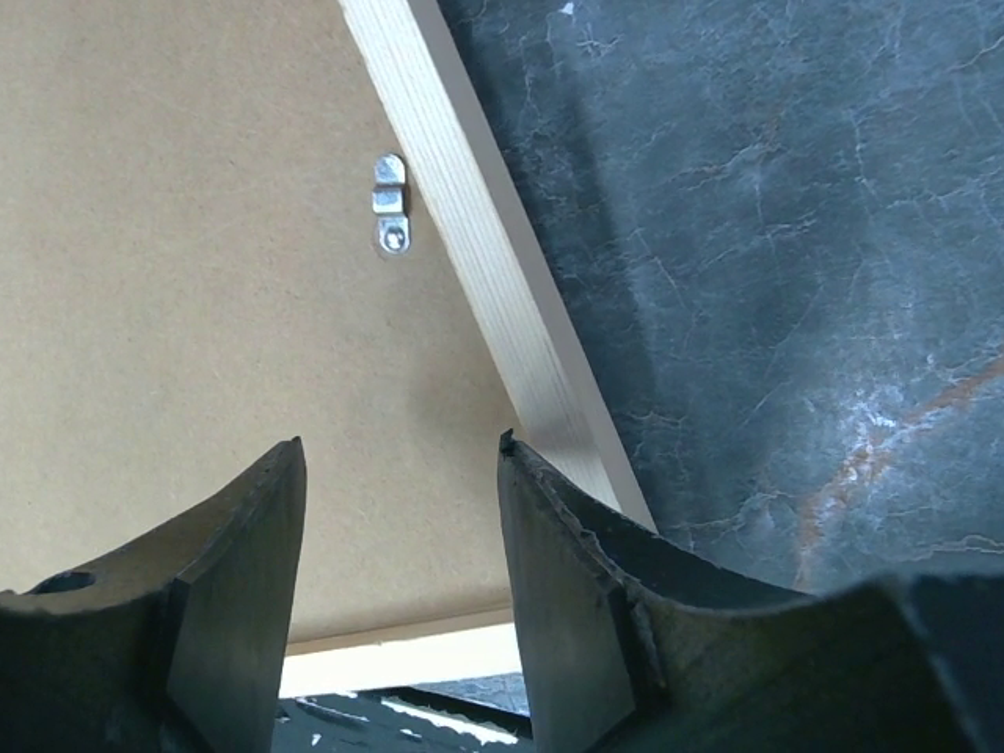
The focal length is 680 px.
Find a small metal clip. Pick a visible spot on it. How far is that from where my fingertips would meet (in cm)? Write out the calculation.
Where the fingertips would meet: pixel (400, 455), depth ≈ 15.0 cm
Small metal clip: pixel (389, 168), depth ≈ 17.8 cm
Ahead = object depth − fingertip depth = 17.8 − 15.0 = 2.8 cm
Right of the fingertips ≈ -0.3 cm
Down from the fingertips ≈ -7.2 cm
Total distance = √(ahead² + right² + down²) = √(2.8² + (-0.3)² + (-7.2)²) = 7.7 cm
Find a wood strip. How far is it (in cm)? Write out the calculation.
Location: (413, 71)
Edge pixels: (460, 280), (538, 247)
Apparent span = √((538 − 460)² + (280 − 247)²) = 85 px
True span ≈ 2.1 cm
Depth = focal length × true span ÷ apparent span = 680 × 2.1 ÷ 85 = 16.8 cm
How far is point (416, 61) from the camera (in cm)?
16.0
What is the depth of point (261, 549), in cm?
10.1
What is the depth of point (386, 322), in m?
0.19
